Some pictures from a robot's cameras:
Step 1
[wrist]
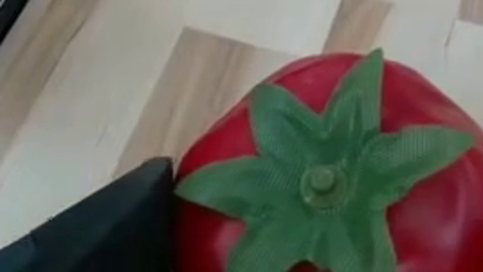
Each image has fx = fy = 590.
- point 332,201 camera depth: 8.6 centimetres.
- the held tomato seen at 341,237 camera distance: 8.3 centimetres.
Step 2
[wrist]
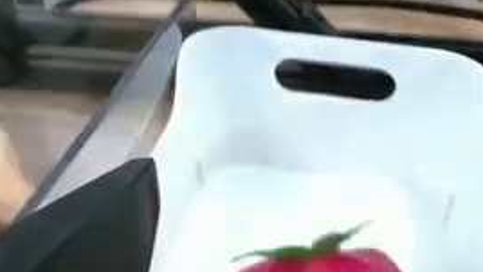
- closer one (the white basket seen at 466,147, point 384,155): The white basket seen at 466,147.
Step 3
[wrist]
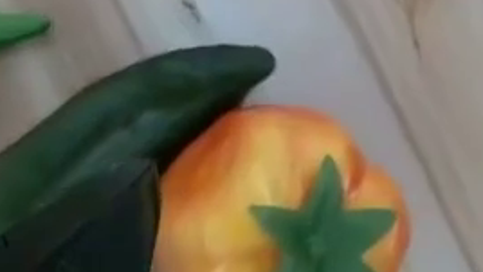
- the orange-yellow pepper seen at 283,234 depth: 16.1 centimetres.
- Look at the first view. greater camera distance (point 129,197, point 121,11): Point 121,11.
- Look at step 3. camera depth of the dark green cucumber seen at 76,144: 19.1 centimetres.
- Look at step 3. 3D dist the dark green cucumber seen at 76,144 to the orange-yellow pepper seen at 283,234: 7.4 centimetres.
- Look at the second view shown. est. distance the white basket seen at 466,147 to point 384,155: 5.3 centimetres.
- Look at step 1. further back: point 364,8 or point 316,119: Point 364,8.
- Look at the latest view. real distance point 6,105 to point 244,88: 8.5 centimetres.
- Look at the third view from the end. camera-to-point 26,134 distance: 17.6 centimetres.
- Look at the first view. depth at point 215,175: 9.6 centimetres.
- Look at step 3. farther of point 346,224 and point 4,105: Point 4,105.
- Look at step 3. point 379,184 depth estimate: 17.7 centimetres.
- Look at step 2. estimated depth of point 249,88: 29.7 centimetres.
